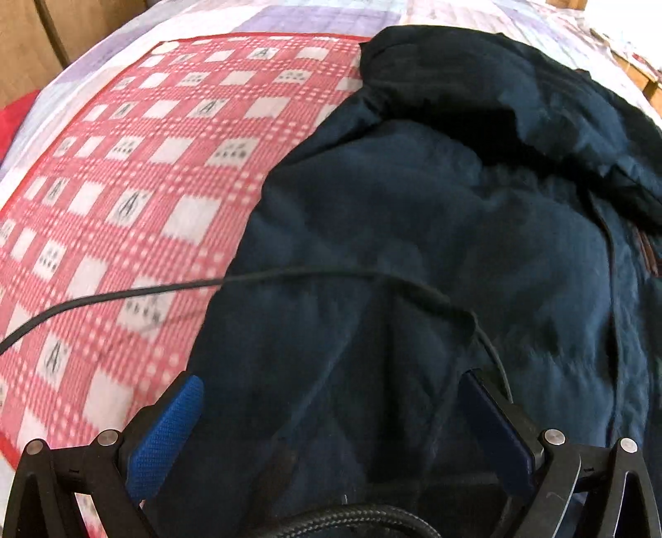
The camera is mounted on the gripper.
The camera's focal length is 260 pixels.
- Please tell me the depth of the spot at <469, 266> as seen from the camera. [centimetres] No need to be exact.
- Maybe 12 cm.
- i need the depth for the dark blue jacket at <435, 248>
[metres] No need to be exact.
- That's 0.13 m.
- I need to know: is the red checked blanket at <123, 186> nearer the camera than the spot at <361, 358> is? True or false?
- false
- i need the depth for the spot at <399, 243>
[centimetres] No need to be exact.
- Looks like 13 cm.
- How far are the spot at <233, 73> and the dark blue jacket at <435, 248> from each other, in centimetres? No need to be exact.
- Somewhere around 29 cm.
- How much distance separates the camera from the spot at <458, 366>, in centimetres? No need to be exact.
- Looks like 10 cm.
